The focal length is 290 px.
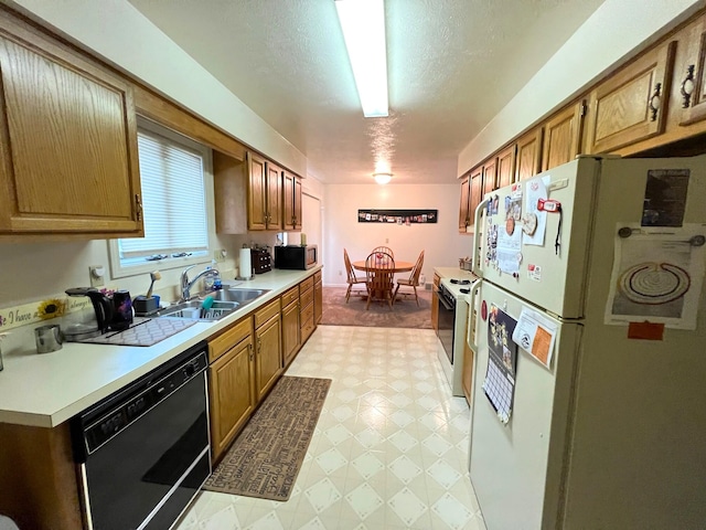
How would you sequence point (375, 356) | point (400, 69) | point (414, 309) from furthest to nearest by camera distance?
point (414, 309)
point (375, 356)
point (400, 69)

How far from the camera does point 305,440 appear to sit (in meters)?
2.00

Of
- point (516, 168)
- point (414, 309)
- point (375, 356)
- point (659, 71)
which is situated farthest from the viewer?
point (414, 309)

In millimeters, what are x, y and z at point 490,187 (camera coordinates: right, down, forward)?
(1314, -744, 2787)

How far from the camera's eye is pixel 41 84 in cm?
106

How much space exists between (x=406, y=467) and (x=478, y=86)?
2.56m

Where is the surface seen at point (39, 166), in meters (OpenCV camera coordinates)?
(-1.15, -0.36, 1.06)

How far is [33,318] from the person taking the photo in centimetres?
130

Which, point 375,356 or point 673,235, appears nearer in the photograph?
point 673,235

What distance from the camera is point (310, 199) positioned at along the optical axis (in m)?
6.12

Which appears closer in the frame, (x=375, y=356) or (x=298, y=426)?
(x=298, y=426)

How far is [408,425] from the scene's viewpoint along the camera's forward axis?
2162 millimetres

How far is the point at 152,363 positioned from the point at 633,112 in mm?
2183

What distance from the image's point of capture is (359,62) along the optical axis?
5.57ft

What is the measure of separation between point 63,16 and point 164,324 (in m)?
1.36

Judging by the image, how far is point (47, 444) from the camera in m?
0.89

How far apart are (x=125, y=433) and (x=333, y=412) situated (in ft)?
4.91

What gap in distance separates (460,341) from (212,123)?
255 cm

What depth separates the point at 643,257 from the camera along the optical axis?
839mm

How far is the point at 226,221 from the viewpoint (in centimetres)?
276

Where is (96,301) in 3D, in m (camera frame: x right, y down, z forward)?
(-1.24, 0.18, 1.40)

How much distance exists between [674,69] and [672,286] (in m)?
0.78
